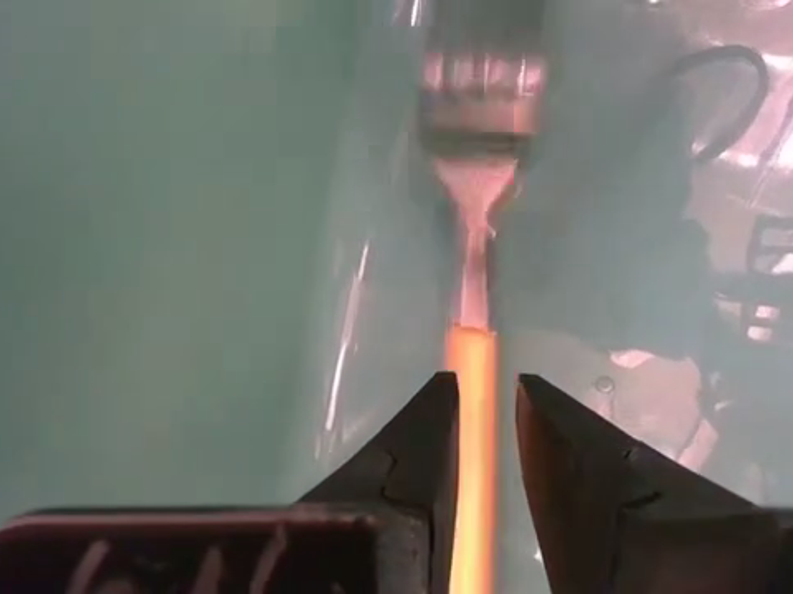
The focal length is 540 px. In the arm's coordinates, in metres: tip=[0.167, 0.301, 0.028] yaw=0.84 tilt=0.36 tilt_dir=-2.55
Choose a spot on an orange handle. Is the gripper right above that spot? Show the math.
Orange handle: at (473, 411)
Spot straight below the gripper: (512, 358)
Gap right in the image: about -0.005 m
Gap up in the image: about -0.005 m
Image right, in the arm's axes = (cos(yaw), sin(yaw)) = (cos(0.84), sin(0.84)) = (0.667, 0.745)
Image up, in the arm's axes = (-sin(yaw), cos(yaw)) = (-0.745, 0.667)
Move = gap right * image right + gap up * image up = -0.005 * (0.667, 0.745) + (-0.005) * (-0.745, 0.667) = (0.000, -0.007) m
Goal = tip + move = (0.167, 0.301) + (0.000, -0.007) = (0.167, 0.294) m
Distance to move = sqrt(0.000^2 + (-0.007)^2) = 0.007 m
Lined up (within 0.02 m)? 0.007 < 0.02, so yes
